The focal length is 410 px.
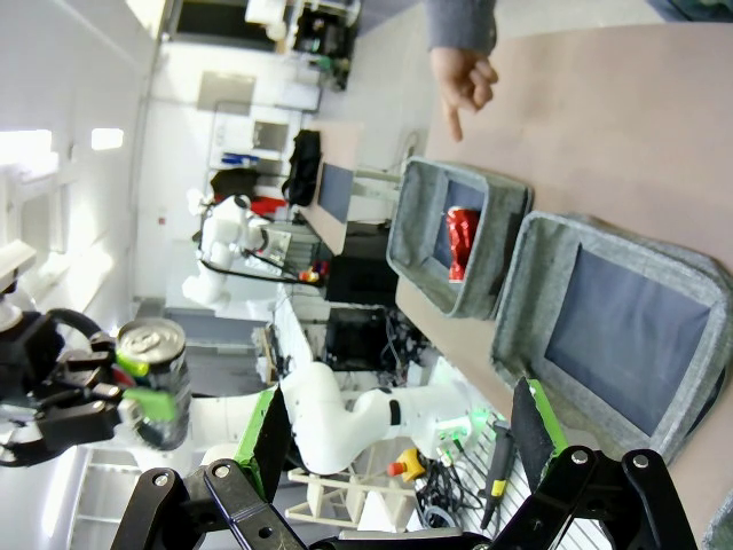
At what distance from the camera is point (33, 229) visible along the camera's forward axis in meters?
2.260

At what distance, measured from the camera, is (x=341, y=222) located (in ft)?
6.199

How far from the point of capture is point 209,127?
16.612ft

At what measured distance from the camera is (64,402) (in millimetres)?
246

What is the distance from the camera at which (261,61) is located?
500.8cm

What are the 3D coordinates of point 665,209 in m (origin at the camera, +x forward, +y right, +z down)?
(0.370, 0.327, -0.083)

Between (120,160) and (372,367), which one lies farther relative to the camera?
(120,160)

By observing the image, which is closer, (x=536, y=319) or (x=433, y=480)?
(x=536, y=319)

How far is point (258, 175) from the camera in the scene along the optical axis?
5338 millimetres

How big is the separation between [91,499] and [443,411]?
3.401 metres

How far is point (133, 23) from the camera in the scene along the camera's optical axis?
3.615 meters

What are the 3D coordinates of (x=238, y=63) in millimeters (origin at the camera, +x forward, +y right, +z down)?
(4937, -1692, -2976)

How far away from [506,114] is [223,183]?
16.538 feet

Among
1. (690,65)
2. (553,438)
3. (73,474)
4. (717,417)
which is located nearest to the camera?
(553,438)

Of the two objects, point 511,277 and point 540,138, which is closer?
point 511,277

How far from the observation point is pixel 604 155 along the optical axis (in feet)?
1.485

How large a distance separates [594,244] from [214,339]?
4969mm

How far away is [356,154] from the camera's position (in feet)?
5.710

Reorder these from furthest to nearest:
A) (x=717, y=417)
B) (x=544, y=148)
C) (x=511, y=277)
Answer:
(x=544, y=148), (x=511, y=277), (x=717, y=417)

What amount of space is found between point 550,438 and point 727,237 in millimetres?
369

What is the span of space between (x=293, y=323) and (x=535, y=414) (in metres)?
2.218

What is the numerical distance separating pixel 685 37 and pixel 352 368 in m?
2.827

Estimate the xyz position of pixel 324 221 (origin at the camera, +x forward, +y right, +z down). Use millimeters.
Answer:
(2090, -202, -321)
